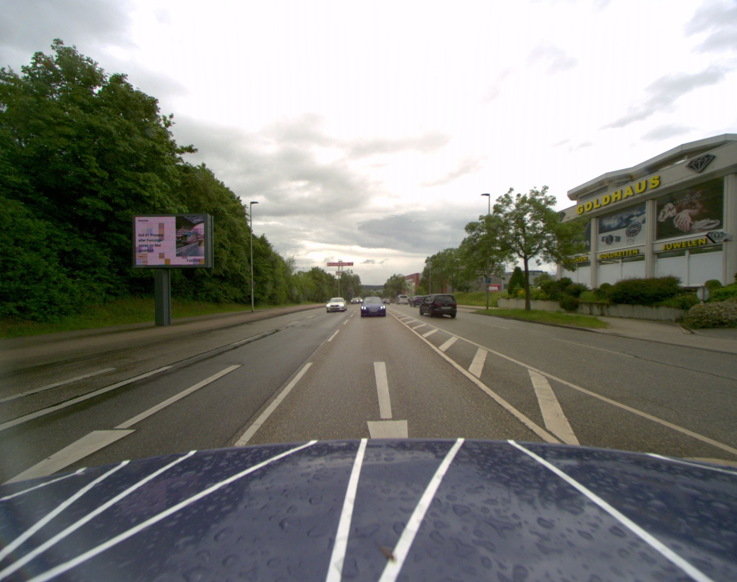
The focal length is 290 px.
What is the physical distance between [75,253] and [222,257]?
30.6 ft

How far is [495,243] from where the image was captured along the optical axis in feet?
63.0

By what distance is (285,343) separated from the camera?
401 inches

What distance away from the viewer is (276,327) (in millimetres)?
15707

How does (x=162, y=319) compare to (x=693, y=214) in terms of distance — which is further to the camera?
(x=693, y=214)

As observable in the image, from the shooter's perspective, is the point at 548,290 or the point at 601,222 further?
the point at 601,222

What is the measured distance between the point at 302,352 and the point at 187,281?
68.9 ft

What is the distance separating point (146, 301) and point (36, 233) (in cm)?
905

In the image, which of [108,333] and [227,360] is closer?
[227,360]

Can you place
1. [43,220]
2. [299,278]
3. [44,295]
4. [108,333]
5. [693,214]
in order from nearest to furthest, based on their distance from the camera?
[108,333]
[44,295]
[43,220]
[693,214]
[299,278]

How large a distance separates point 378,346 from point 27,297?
52.3 feet

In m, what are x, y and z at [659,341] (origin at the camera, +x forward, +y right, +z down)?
(10.10, 10.18, 1.78)

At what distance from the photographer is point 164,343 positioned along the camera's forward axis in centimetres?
1041

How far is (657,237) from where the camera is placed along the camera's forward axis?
2282 cm

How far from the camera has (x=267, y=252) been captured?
132 feet

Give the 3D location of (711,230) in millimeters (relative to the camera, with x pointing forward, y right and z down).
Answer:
(19281, 22701, -4008)

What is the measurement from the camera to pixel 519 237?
18.7m

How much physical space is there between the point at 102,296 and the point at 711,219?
129 feet

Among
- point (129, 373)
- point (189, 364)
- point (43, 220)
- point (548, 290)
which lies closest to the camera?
point (129, 373)

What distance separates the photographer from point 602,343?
9.70 meters

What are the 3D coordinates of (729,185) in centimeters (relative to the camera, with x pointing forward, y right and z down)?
(1815, 2239, -654)

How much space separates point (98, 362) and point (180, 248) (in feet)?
26.4

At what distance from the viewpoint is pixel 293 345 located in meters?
9.68
